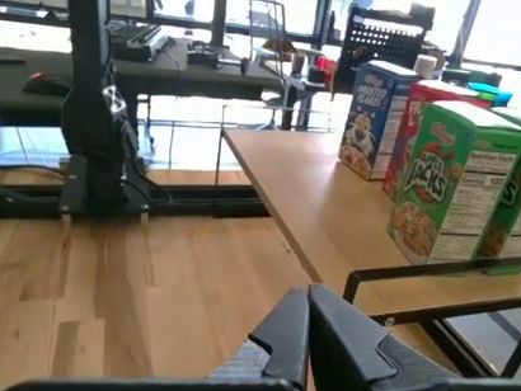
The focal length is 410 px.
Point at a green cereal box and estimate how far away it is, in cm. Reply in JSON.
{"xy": [470, 144], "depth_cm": 27.6}
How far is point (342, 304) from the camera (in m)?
0.090
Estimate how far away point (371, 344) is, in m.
0.070
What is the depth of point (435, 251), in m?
0.314
